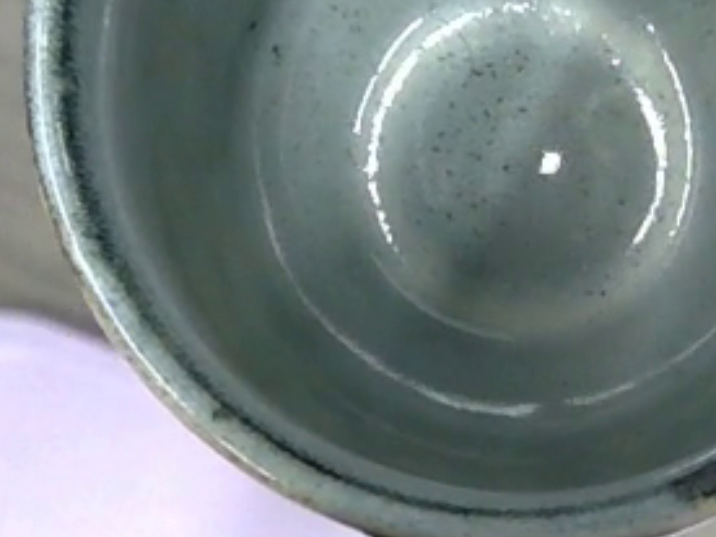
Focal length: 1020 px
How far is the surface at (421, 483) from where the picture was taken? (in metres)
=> 0.088 metres
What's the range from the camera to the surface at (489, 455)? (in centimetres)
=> 10.6 centimetres
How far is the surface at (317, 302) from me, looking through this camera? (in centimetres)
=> 12.1 centimetres
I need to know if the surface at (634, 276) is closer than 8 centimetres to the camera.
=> No
